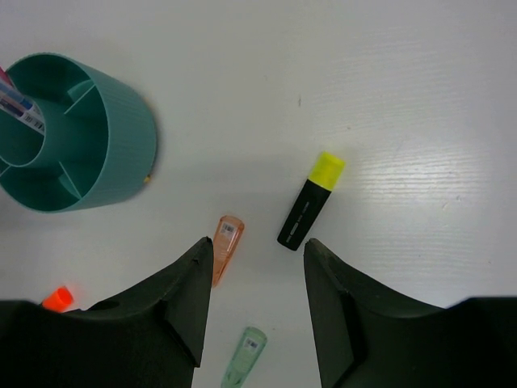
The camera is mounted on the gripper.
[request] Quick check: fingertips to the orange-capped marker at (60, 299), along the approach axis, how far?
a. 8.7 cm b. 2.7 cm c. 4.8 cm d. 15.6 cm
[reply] a. 8.7 cm
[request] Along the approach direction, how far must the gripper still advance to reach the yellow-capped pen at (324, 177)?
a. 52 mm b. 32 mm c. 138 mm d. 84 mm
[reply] c. 138 mm
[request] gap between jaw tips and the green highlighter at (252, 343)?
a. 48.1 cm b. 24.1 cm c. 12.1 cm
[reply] b. 24.1 cm
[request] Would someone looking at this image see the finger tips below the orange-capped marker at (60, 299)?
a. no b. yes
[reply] a. no
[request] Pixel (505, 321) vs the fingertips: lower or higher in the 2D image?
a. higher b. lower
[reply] b. lower
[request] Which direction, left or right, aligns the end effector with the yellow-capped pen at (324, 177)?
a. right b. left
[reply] a. right
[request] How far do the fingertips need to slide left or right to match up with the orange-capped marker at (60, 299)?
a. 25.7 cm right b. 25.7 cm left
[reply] b. 25.7 cm left
